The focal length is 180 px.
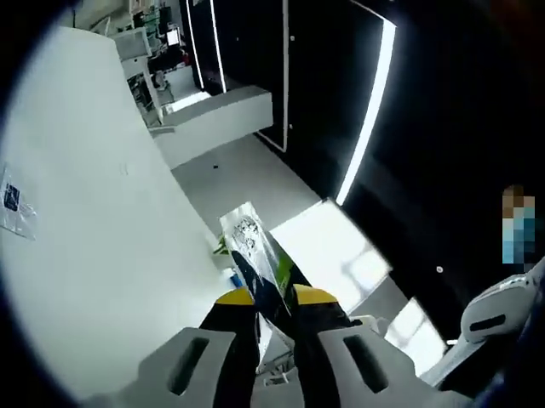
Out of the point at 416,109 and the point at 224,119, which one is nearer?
the point at 416,109

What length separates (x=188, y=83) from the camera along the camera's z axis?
460.8 centimetres

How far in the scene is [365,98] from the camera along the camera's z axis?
1769 mm

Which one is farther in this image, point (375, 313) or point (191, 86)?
point (191, 86)

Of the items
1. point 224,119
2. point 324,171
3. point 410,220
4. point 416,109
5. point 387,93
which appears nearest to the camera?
point 416,109

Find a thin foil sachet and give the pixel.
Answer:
(258, 255)

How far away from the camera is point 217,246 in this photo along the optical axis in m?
1.562

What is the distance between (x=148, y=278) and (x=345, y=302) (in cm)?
271.0

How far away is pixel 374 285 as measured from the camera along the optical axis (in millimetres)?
2354

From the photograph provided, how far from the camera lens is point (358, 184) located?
2572 mm

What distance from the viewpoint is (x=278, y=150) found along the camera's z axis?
12.852ft

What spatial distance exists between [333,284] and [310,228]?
0.999 meters

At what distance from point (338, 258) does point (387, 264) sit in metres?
0.928

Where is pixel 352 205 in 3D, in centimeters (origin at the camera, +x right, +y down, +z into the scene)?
(129.8, 1.6, 290.1)

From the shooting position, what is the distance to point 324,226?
2959 mm

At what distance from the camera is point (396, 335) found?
5.773 ft

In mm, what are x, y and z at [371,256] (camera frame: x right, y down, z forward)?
(1592, 867, 2624)

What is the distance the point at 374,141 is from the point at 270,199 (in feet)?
6.374
